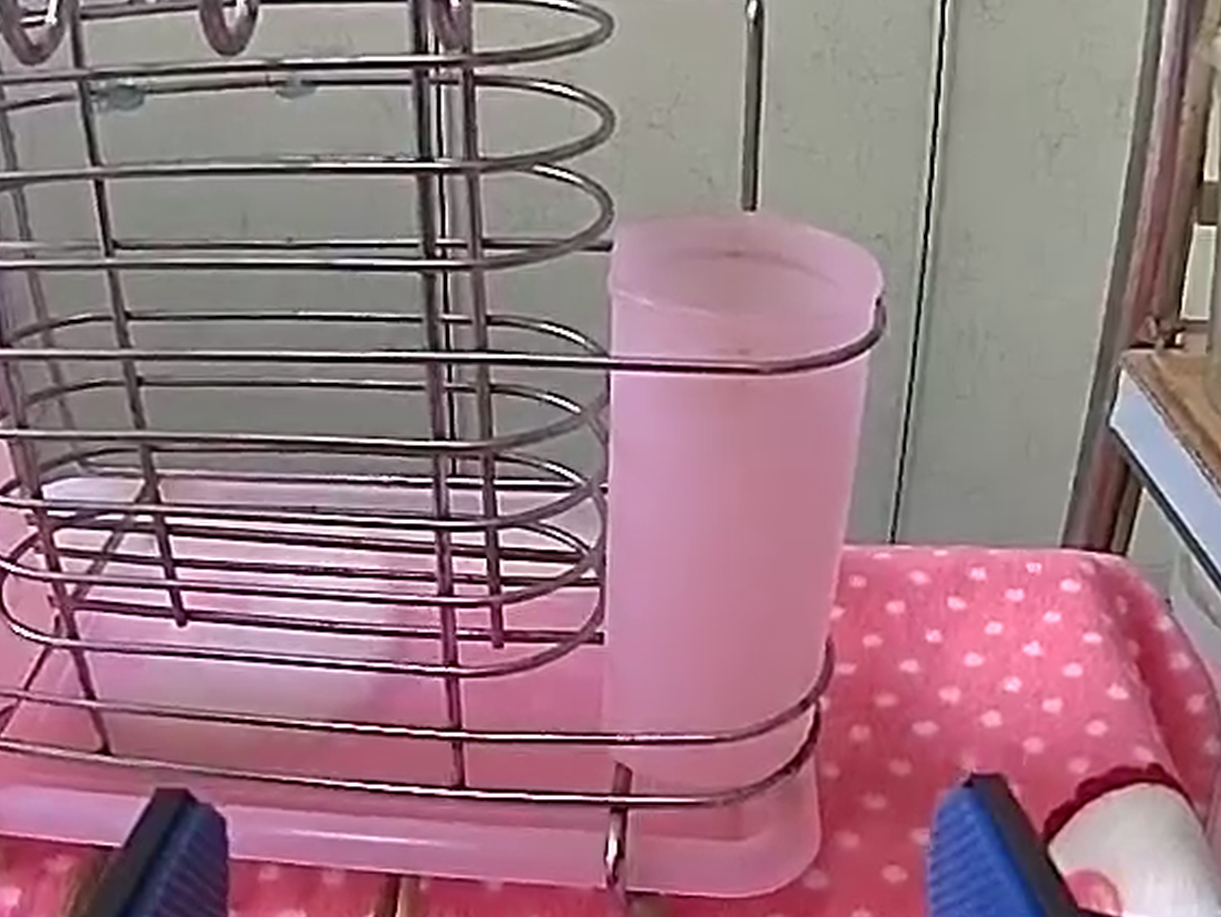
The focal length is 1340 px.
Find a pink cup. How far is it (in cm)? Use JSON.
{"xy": [724, 470], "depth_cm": 27.5}
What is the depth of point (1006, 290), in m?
1.097
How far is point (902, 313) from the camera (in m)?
1.109
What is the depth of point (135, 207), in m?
1.054
